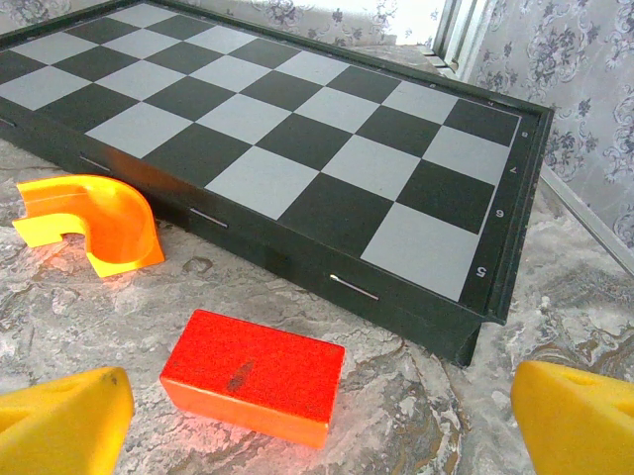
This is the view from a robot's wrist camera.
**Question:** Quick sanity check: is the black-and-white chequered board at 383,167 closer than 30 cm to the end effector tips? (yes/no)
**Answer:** Yes.

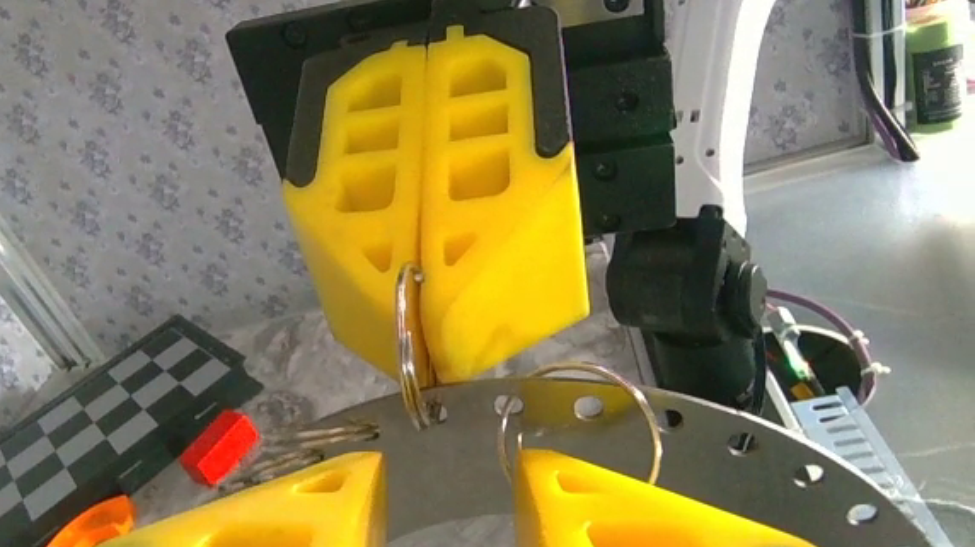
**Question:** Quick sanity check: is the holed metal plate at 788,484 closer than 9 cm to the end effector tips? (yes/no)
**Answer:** Yes.

